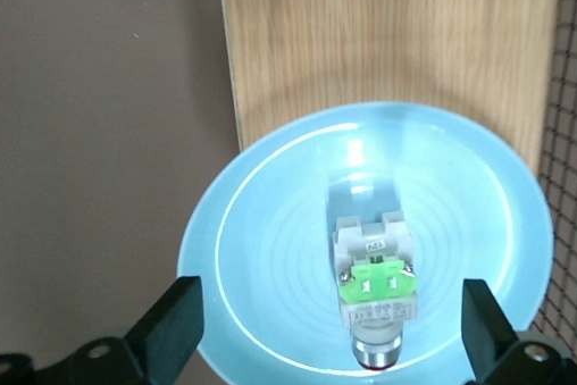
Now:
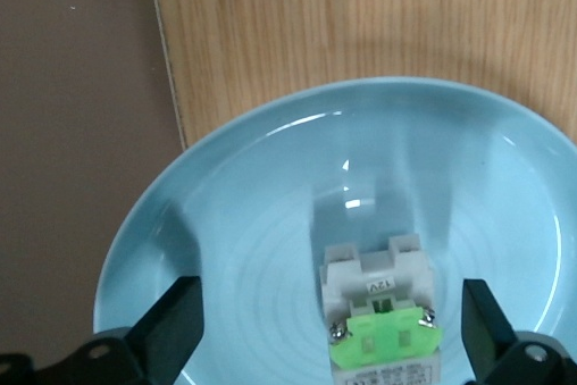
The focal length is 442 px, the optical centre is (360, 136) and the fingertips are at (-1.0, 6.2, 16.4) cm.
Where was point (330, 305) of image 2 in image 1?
[339, 259]
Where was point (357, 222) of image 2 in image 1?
[359, 202]
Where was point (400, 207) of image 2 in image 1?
[390, 192]
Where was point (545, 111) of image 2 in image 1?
[497, 127]
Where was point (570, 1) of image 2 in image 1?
[512, 49]
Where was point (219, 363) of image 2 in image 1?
[257, 309]
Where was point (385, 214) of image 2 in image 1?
[380, 197]
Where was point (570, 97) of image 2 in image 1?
[515, 116]
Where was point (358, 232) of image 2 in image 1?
[360, 210]
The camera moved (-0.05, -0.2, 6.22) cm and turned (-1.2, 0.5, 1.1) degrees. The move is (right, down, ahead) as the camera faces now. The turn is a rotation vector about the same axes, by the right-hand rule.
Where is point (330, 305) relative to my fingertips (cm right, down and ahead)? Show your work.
In image 1: (339, 259)
Lens distortion: small
Without the rotation = (339, 259) rotated by (1.2, -0.5, -1.1) degrees = (338, 250)
Shift in y = 250 - 305 = -55 px
Pixels from centre = 250 - 136 = 114 px
Depth = (focal length * move down - pixels from centre * move ahead) / shift = (442 * (-0.2) - 114 * 6.22) / (-55) = (-88.4 - 709.08) / (-55) = -797.48 / (-55) = 14.5 cm
Right of the camera = (x - centre x) * depth / focal length = (330 - 360) * 14.5 / 442 = -1.0 cm
Down from the camera = (y - centre y) * depth / focal length = (305 - 136) * 14.5 / 442 = 5.5 cm
Offset = (right, down, depth) - fingertips = (-1.0, 5.5, 14.5) - (-1.0, 6.2, 16.4) = (0.0, -0.7, -1.9) cm
Between the fingers? yes
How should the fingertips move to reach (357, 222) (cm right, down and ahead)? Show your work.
In image 1: (359, 202)
Lens distortion: small
Without the rotation = (359, 202) rotated by (1.2, -0.5, -1.1) degrees = (356, 193)
Shift in y = 193 - 222 = -29 px
Pixels from centre = 193 - 136 = 57 px
Depth = (focal length * move down - pixels from centre * move ahead) / shift = (442 * (-0.2) - 57 * 6.22) / (-29) = (-88.4 - 354.54) / (-29) = -442.94 / (-29) = 15.3 cm
Right of the camera = (x - centre x) * depth / focal length = (357 - 360) * 15.3 / 442 = -0.1 cm
Down from the camera = (y - centre y) * depth / focal length = (222 - 136) * 15.3 / 442 = 3.0 cm
Offset = (right, down, depth) - fingertips = (-0.1, 3.0, 15.3) - (-1.0, 6.2, 16.4) = (0.9, -3.2, -1.1) cm
Between the fingers? no
